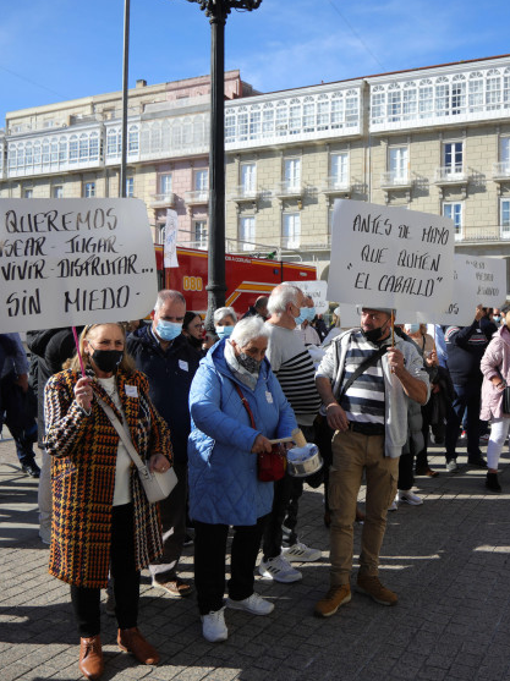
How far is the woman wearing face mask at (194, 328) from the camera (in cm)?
499.2
